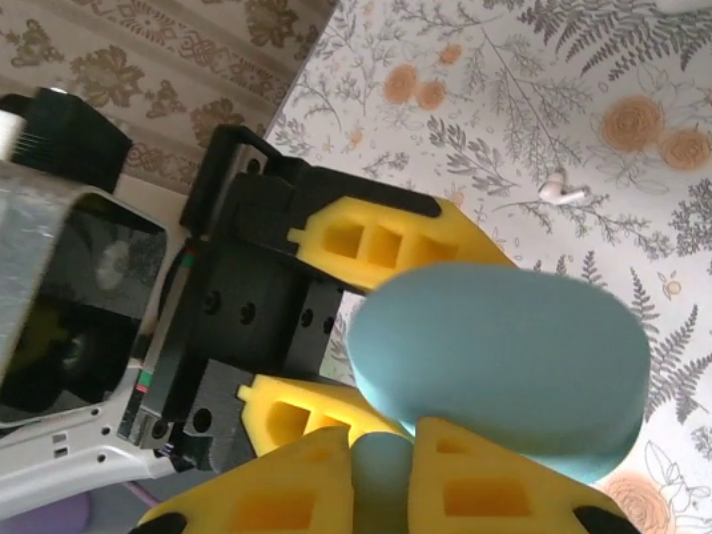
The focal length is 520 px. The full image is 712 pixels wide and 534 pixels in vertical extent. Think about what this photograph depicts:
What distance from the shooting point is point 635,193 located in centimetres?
34.3

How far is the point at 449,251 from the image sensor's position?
0.440ft

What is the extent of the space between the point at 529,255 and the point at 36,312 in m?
0.352

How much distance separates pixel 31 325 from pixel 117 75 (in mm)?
549

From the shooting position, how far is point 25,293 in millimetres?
81

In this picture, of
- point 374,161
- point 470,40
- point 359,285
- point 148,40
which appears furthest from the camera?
point 148,40

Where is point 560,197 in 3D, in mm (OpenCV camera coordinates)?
(148, -50, 368)

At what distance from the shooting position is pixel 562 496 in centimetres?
6.5

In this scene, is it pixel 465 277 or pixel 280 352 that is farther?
pixel 280 352

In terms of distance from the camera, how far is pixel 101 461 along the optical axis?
1.206ft

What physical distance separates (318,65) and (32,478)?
0.457 m

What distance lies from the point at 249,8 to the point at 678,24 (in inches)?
17.44

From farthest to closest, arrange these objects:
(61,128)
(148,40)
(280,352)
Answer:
(148,40), (280,352), (61,128)

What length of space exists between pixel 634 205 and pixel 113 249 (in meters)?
0.339

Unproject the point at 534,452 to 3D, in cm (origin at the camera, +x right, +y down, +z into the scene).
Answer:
(3.4, 3.6, 10.0)

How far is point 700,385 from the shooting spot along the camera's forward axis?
1.002 ft

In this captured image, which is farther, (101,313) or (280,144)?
(280,144)

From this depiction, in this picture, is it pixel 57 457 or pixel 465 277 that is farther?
pixel 57 457

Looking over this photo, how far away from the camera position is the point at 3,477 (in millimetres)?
339

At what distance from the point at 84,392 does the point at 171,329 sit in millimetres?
36

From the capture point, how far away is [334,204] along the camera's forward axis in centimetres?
13.6

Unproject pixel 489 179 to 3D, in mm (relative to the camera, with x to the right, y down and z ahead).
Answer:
(108, -71, 416)

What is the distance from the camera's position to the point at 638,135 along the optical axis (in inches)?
13.64
